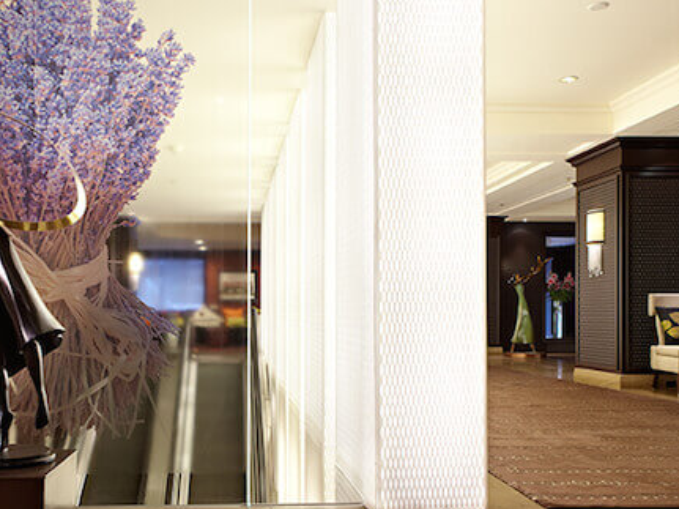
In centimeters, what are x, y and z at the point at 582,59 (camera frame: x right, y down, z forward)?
(211, -171, 688)

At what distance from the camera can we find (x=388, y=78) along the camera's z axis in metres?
3.17

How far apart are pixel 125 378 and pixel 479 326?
5.09 feet

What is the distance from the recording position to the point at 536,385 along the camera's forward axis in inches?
360

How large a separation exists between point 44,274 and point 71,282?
0.39ft

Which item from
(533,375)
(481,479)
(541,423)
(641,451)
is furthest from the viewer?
(533,375)

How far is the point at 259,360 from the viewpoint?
338 cm

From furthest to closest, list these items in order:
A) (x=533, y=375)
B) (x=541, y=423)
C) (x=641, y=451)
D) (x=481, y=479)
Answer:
(x=533, y=375)
(x=541, y=423)
(x=641, y=451)
(x=481, y=479)

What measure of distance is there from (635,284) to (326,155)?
6.09 m

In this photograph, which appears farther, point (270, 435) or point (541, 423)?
point (541, 423)

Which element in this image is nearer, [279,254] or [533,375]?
[279,254]

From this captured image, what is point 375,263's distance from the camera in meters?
3.14

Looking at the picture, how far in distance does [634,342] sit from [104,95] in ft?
23.3

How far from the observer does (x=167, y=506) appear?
3.16 meters

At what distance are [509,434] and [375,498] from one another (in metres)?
2.52

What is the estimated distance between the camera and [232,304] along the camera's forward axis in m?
3.34

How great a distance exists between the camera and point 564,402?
7.33 metres

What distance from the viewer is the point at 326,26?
377 centimetres

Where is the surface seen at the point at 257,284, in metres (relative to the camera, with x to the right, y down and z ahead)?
(-0.38, 0.14, 3.40)

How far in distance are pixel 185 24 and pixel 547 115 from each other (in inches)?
232

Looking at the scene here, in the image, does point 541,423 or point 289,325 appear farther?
point 541,423

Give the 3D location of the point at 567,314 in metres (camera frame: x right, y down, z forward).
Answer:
(4.88, 1.30, 16.61)

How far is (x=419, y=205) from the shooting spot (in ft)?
10.4
